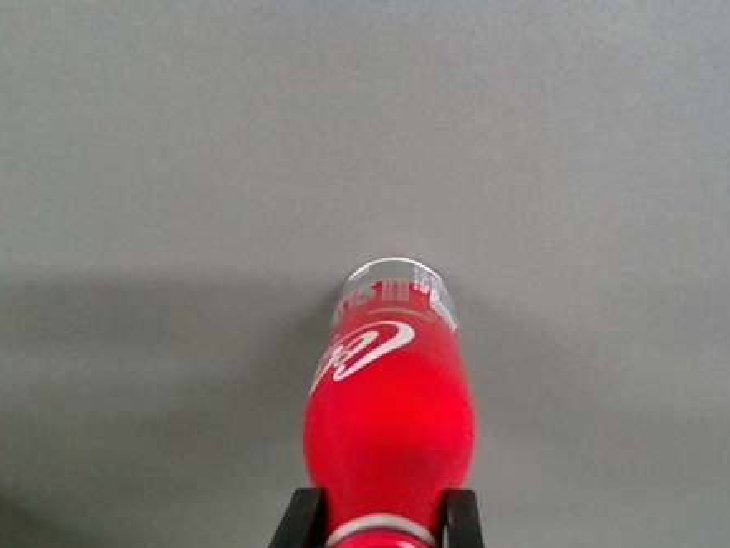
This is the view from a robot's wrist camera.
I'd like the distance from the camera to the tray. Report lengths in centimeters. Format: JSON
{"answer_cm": null}

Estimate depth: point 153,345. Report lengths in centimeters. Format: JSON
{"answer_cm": 29.8}

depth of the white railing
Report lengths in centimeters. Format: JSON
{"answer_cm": null}

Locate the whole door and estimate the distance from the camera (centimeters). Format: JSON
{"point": null, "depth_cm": null}

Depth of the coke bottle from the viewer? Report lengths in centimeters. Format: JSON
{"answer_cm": 15.7}

